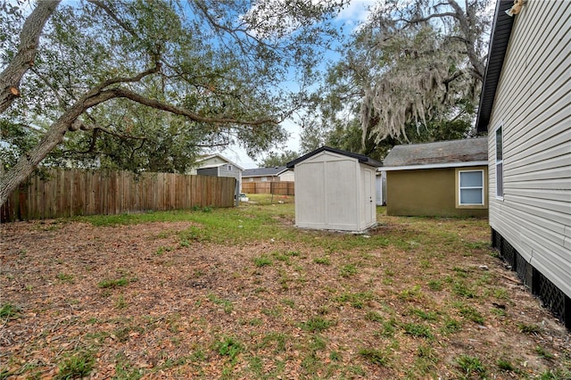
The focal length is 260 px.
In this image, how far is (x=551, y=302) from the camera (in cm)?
262

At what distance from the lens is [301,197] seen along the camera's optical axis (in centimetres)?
733

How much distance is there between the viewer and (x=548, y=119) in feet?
8.21

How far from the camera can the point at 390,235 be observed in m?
6.42

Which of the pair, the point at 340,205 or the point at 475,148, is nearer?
the point at 340,205

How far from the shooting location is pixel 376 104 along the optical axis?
1034 cm

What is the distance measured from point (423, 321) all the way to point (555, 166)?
1868 millimetres

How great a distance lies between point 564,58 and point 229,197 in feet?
40.5

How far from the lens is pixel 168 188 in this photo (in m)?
10.5

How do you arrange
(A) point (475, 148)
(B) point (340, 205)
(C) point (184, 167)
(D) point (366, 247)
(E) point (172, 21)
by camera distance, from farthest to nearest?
(C) point (184, 167), (A) point (475, 148), (B) point (340, 205), (D) point (366, 247), (E) point (172, 21)

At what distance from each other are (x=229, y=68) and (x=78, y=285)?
14.6ft

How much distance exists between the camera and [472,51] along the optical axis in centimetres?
834

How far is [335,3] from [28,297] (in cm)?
625

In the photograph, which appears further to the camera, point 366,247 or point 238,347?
point 366,247

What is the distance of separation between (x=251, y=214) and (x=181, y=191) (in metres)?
3.26

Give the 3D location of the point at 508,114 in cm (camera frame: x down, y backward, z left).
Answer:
(-118, -405, -349)

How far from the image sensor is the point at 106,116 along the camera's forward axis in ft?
23.1

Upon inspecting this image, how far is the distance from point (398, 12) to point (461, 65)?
10.4 feet

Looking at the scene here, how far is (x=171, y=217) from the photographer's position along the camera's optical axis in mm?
8445

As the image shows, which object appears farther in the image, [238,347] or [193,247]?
[193,247]

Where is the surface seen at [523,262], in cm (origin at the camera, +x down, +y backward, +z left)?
(96, -343, -315)

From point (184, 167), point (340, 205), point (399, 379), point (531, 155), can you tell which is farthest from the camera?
point (184, 167)

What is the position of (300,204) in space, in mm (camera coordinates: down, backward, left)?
(419, -7363, -419)
